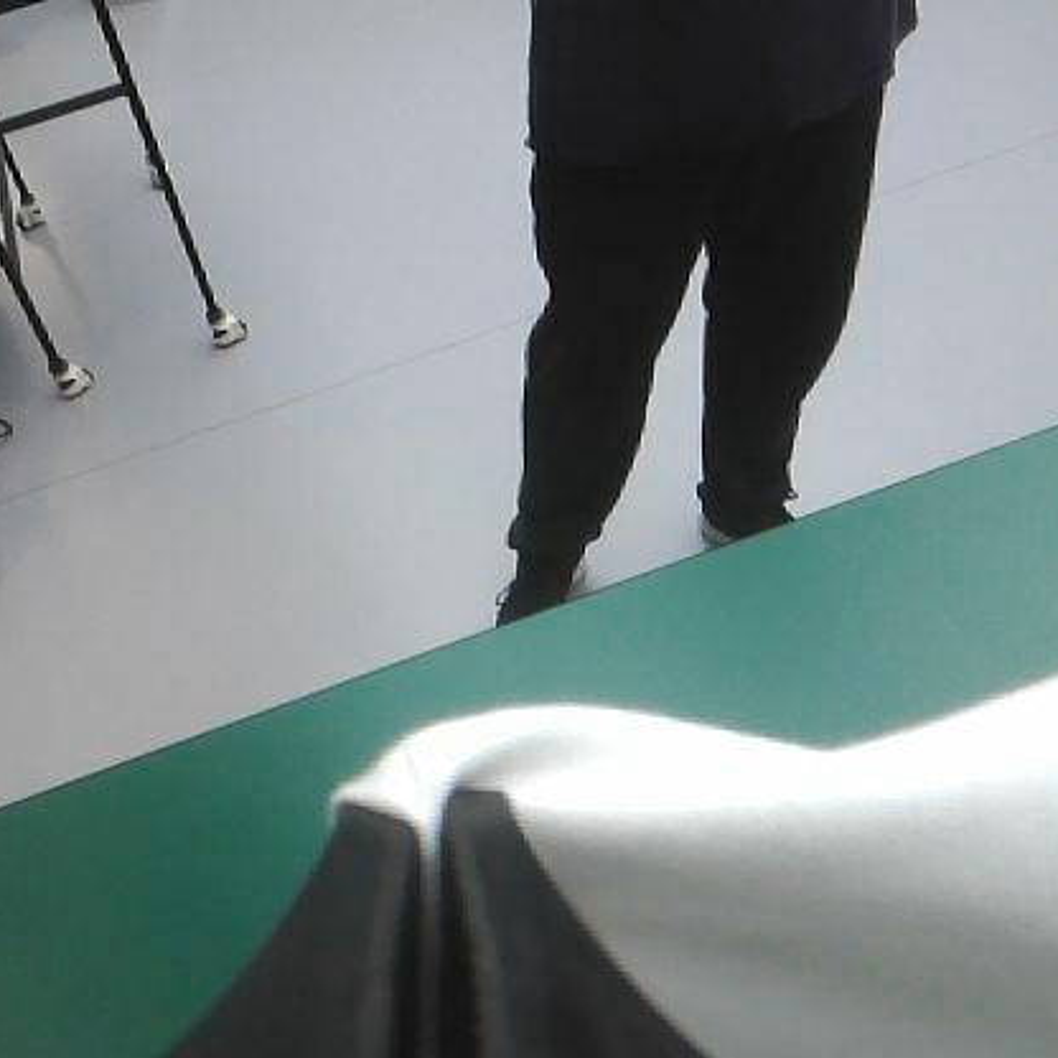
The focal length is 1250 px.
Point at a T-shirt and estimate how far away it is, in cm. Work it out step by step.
Location: (642, 82)
Edges: (532, 82), (883, 82)
Apparent size = 883 - 532 = 351 px
Physical size ≈ 38.5 cm
Distance from the camera = focal length × physical size / apparent size = 1250 × 38.5 / 351 = 137.1 cm
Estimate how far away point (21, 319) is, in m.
3.29
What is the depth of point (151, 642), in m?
2.25
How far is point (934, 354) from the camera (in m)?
2.33
